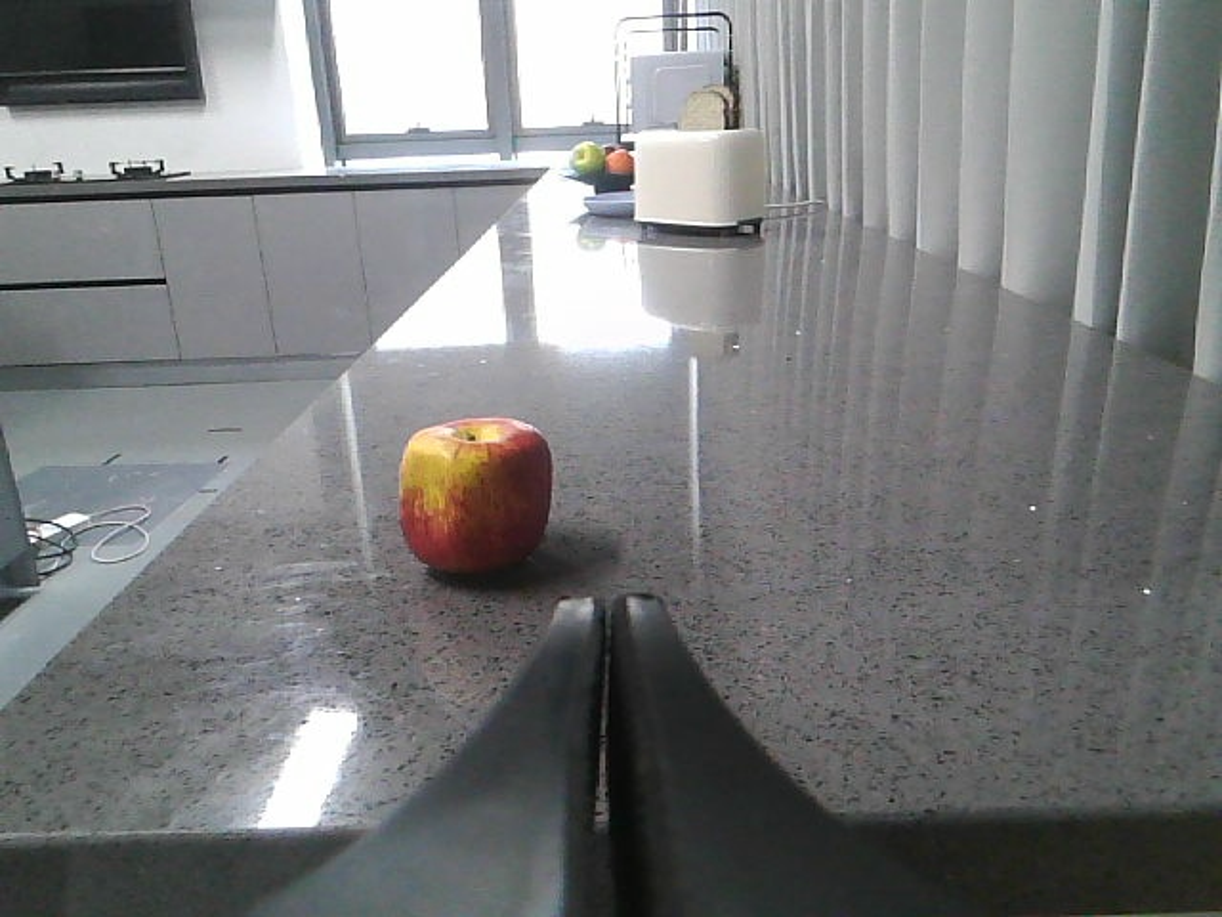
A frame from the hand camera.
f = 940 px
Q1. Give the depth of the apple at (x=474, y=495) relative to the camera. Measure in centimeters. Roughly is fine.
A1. 42 centimeters

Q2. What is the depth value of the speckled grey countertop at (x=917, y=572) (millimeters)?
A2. 427 millimeters

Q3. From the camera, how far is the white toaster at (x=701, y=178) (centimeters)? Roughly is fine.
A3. 164 centimeters

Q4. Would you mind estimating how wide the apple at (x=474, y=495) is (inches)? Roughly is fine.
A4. 3 inches

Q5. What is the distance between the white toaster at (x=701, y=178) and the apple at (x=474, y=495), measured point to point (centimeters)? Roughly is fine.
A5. 132 centimeters

